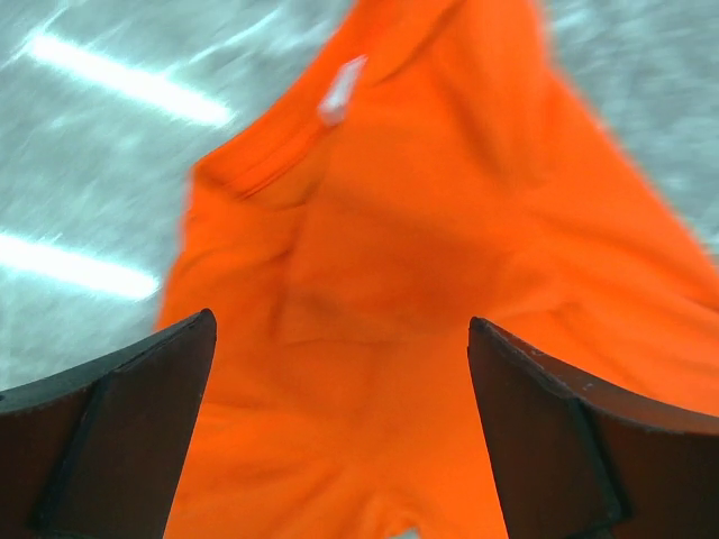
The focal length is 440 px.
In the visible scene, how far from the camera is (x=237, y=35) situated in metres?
0.22

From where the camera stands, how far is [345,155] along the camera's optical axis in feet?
0.80

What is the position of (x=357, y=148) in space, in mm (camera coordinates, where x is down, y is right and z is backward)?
(-68, 0, -243)

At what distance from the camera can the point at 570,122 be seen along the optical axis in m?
0.28

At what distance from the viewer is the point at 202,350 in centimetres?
13.8

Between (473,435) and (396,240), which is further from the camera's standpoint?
(473,435)

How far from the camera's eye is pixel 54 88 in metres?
0.20

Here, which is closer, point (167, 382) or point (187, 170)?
point (167, 382)

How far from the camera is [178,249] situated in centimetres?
23.7

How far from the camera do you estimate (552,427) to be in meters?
0.08

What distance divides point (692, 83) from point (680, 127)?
0.03 meters

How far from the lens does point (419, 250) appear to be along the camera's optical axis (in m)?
0.27

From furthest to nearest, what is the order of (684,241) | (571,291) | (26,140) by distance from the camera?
(684,241), (571,291), (26,140)

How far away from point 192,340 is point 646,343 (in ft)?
1.16

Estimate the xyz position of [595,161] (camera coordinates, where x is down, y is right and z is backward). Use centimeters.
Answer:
(-7.3, 15.7, -28.8)

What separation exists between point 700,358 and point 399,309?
28.5 centimetres

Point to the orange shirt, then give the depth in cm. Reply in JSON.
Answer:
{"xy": [428, 258], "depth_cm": 27.1}

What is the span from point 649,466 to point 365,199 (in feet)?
0.68
